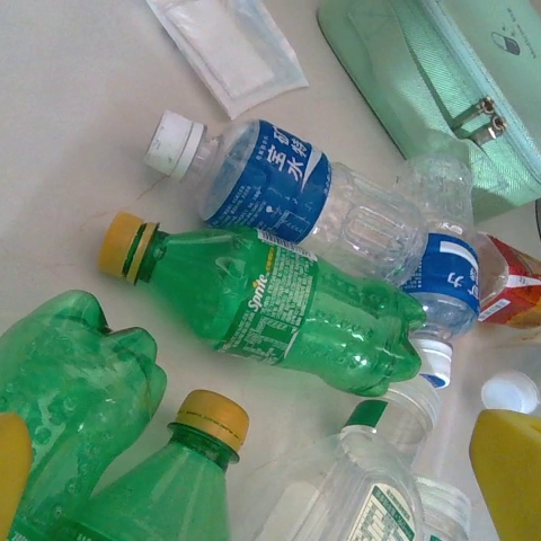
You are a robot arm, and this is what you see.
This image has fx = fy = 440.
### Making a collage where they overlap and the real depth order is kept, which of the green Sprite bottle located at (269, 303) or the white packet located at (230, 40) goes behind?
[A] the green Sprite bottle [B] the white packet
[B]

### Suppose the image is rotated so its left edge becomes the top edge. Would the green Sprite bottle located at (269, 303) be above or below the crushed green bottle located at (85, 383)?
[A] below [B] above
[A]

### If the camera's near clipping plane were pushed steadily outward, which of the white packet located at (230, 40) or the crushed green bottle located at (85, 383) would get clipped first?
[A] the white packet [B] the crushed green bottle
[B]

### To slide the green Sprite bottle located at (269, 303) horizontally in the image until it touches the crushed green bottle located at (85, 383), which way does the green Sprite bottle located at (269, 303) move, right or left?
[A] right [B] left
[B]

